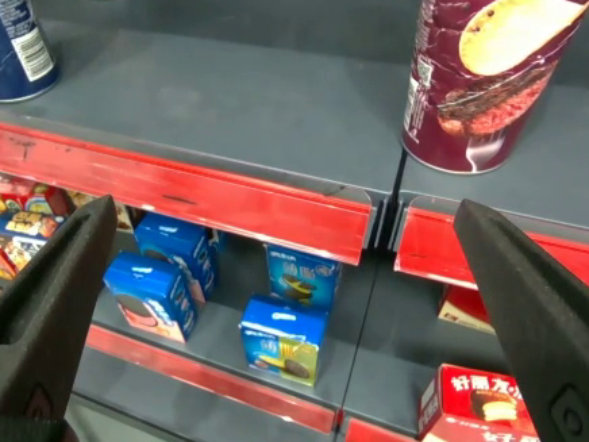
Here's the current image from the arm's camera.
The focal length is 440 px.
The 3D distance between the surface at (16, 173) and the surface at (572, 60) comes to 436 millimeters.
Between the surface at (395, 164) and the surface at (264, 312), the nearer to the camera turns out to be the surface at (395, 164).
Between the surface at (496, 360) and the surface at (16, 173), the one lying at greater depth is the surface at (496, 360).
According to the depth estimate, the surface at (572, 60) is 344 millimeters from the camera.
